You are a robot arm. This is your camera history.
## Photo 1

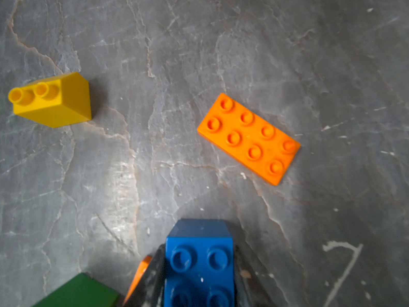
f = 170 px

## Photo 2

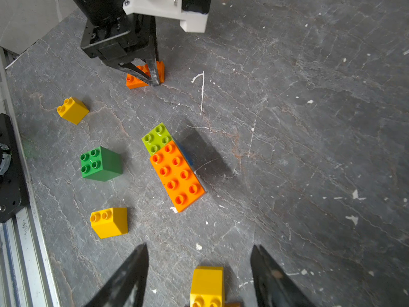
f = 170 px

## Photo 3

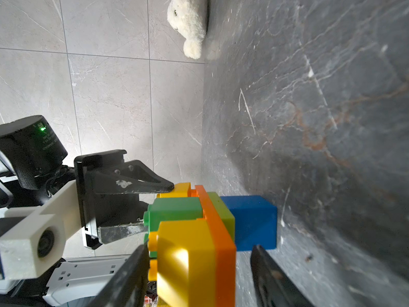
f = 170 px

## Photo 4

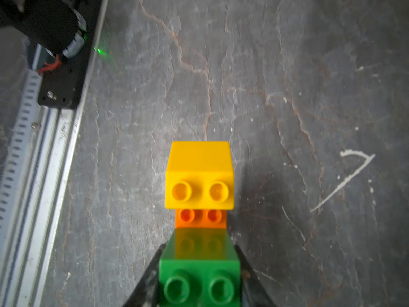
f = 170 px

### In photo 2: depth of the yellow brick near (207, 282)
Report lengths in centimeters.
17.8 centimeters

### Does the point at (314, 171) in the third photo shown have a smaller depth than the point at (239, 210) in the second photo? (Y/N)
Y

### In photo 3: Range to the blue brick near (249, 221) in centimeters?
13.8 centimeters

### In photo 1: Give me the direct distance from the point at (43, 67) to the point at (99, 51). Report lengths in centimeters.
4.8 centimeters

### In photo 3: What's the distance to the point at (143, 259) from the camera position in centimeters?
8.1 centimeters

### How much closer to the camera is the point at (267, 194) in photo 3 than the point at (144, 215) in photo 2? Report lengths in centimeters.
8.3 centimeters

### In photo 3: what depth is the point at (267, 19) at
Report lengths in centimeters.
15.1 centimeters

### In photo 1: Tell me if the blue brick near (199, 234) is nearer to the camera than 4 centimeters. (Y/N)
N

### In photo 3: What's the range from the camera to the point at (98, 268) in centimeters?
37.5 centimeters

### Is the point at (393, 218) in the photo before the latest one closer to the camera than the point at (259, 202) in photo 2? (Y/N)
Y

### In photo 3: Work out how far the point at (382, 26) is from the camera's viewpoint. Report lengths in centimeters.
6.7 centimeters

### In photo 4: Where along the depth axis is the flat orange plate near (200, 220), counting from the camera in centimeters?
9.6 centimeters

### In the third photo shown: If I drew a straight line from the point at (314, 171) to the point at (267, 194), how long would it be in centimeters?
5.8 centimeters

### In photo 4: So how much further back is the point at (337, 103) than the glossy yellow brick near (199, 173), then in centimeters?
8.1 centimeters

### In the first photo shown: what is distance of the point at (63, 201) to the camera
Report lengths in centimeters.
12.3 centimeters

